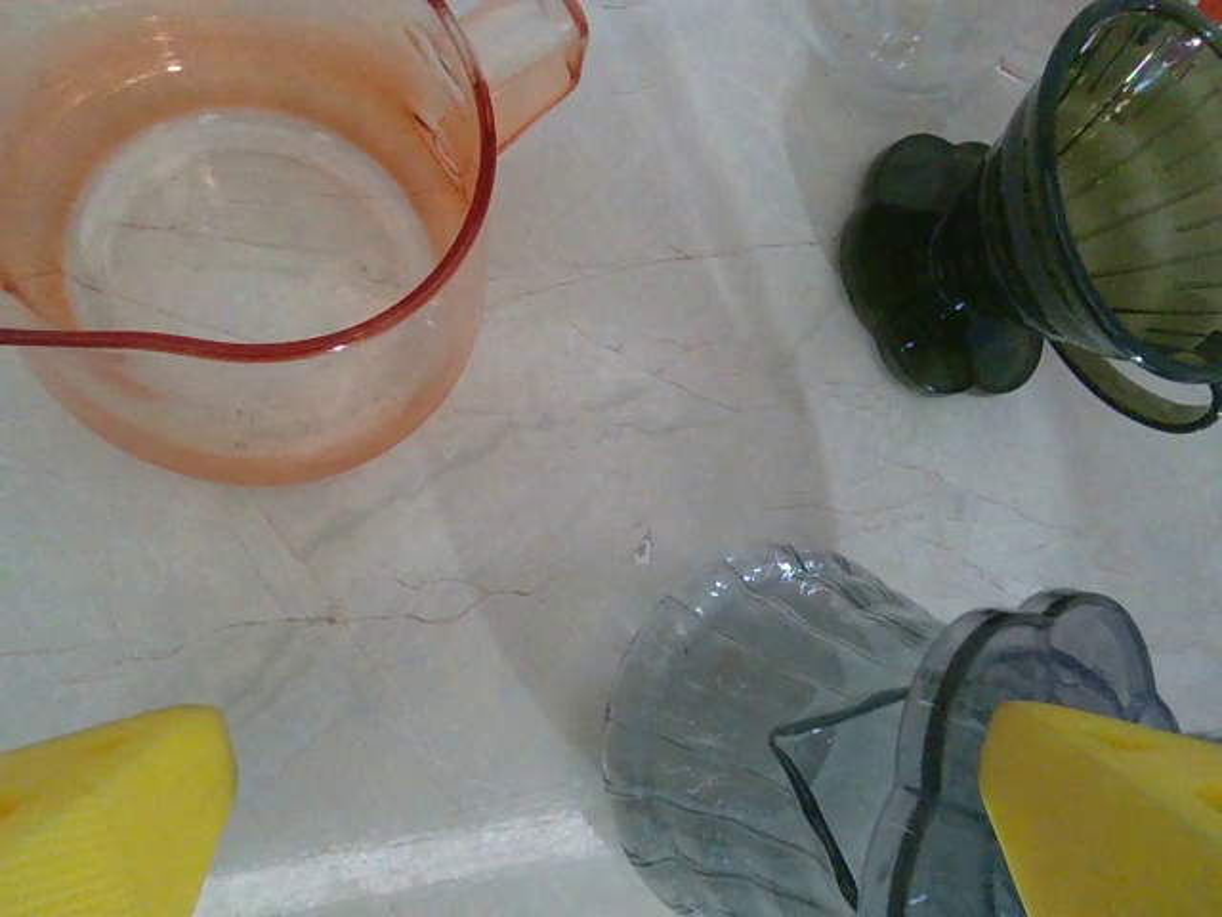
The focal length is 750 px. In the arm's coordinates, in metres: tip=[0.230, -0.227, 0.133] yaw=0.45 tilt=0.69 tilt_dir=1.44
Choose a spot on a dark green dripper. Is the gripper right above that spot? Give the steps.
Dark green dripper: at (1117, 211)
Spot straight below the gripper: (422, 639)
Offset right in the image ≈ 0.212 m
Offset up in the image ≈ 0.131 m
Image right, in the arm's axes = (cos(yaw), sin(yaw)) = (cos(0.45), sin(0.45)) = (0.900, 0.435)
Image up, in the arm's axes = (-sin(yaw), cos(yaw)) = (-0.435, 0.900)
Move = offset right × image right + offset up × image up = 0.212 × (0.900, 0.435) + 0.131 × (-0.435, 0.900) = (0.134, 0.210) m
Target = tip + move = (0.230, -0.227) + (0.134, 0.210) = (0.364, -0.017) m
Distance to move = √(0.134² + 0.210²) = 0.249 m
Lined up (within 0.02 m)? 0.249 ≥ 0.02, so no
